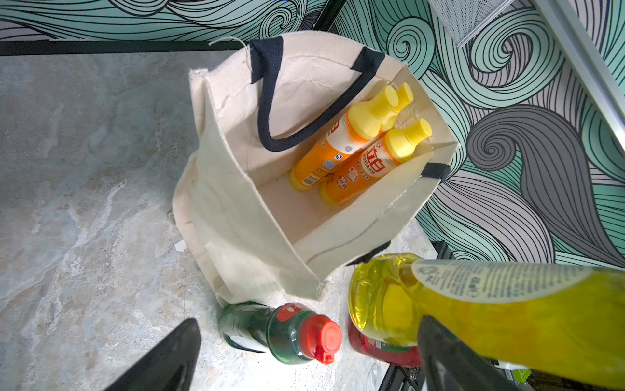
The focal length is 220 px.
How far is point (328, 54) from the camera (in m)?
0.25
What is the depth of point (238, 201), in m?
0.15
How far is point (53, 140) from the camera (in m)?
0.28
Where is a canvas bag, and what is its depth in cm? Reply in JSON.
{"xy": [268, 240], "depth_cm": 14.9}
